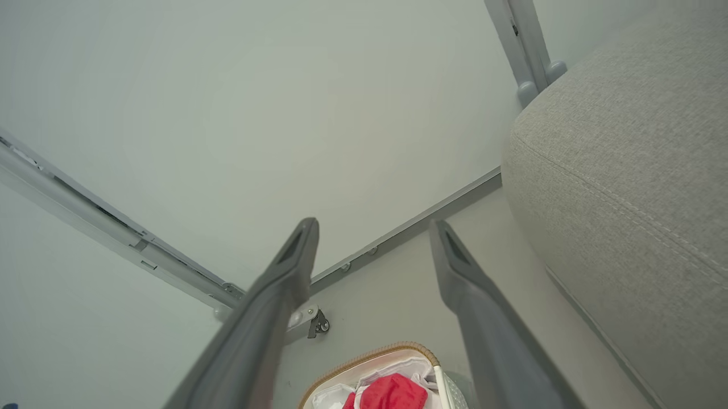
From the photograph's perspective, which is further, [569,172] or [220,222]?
[220,222]

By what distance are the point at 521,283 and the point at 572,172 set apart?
36.2cm

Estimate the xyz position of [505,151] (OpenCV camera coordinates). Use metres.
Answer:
(0.200, -0.072, 0.388)

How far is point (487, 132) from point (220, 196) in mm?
676

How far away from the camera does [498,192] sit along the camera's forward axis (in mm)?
753

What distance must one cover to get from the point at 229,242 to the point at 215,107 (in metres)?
0.382

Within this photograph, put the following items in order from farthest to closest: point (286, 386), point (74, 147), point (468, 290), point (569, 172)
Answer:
point (286, 386)
point (74, 147)
point (569, 172)
point (468, 290)

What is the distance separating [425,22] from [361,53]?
136 mm

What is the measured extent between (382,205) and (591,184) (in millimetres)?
529

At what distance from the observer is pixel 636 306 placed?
214mm

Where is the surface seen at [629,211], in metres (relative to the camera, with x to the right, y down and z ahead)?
(0.208, 0.006, 0.211)

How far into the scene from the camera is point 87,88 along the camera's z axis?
0.539 m

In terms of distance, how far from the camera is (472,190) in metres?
0.819

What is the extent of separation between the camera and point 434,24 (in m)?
0.535

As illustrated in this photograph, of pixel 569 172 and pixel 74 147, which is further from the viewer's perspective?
pixel 74 147

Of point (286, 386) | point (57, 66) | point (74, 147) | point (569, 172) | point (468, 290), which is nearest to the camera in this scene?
point (468, 290)

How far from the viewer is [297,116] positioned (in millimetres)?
613

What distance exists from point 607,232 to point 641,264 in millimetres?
36

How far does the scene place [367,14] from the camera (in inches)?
20.44

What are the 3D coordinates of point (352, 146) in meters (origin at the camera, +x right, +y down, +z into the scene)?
(-0.026, -0.134, 0.659)

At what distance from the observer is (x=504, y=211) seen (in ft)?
2.287

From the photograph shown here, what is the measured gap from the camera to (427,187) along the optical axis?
2.396ft

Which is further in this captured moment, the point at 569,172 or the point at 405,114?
the point at 405,114
